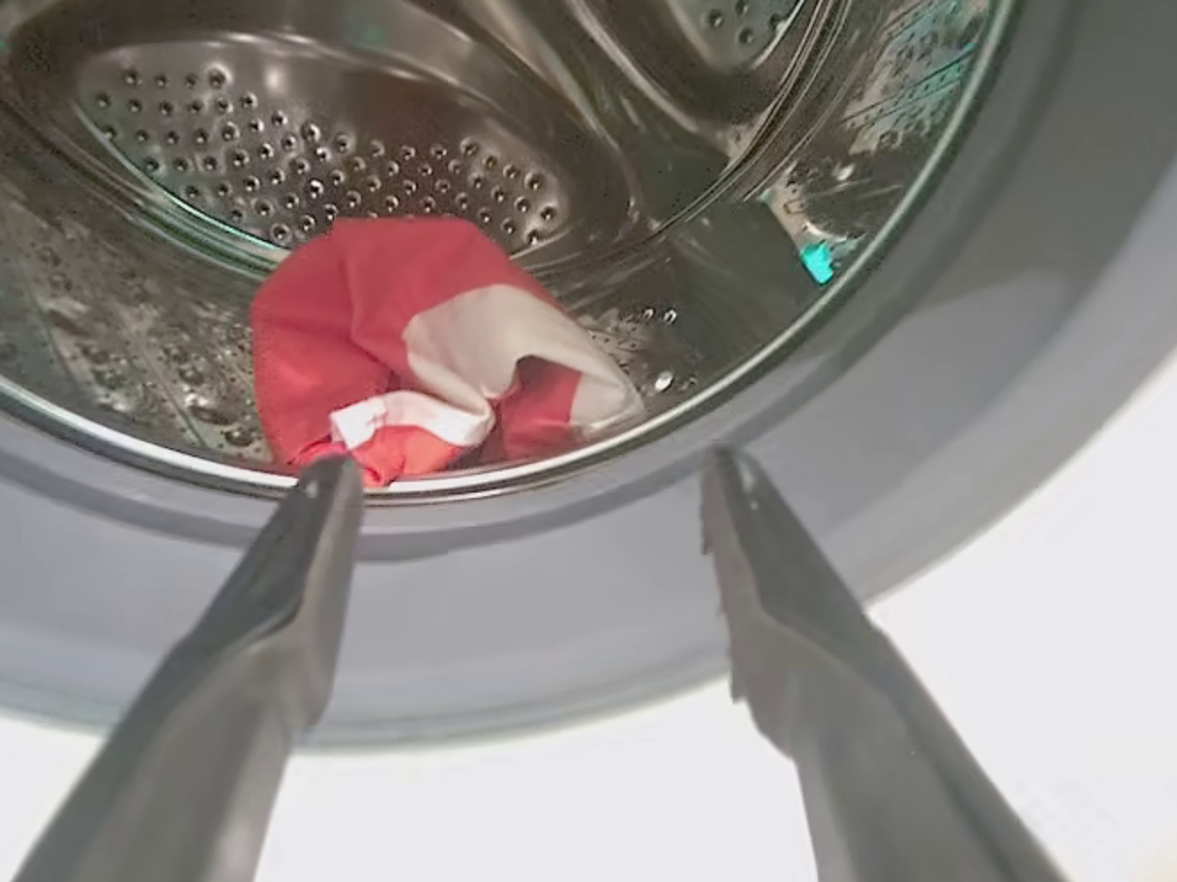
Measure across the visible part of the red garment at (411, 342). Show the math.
Physical span: about 11.4 cm
Edges: (254, 371), (566, 315)
Span in the image = sqrt((566 - 254)^2 + (371 - 315)^2) = 317 px
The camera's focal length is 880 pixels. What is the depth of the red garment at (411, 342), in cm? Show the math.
Distance = focal length * physical span / span in the image = 880 * 11.4 / 317 = 31.6 cm
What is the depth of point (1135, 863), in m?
0.27
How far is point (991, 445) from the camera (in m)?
0.18
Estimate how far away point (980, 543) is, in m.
0.20
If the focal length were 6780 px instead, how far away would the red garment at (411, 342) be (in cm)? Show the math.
Distance = focal length * physical span / span in the image = 6780 * 11.4 / 317 = 243.8 cm
